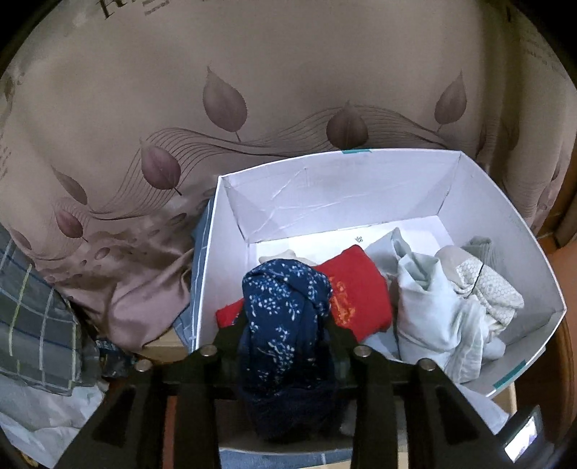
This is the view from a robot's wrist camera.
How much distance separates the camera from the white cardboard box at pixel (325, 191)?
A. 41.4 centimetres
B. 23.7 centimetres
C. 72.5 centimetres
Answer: B
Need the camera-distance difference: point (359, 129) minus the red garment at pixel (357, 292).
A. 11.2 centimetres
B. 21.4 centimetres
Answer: A
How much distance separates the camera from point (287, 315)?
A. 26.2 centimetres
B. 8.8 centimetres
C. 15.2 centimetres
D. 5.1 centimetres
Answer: B
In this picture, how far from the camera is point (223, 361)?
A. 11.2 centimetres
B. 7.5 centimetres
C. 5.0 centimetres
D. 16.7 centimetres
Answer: B
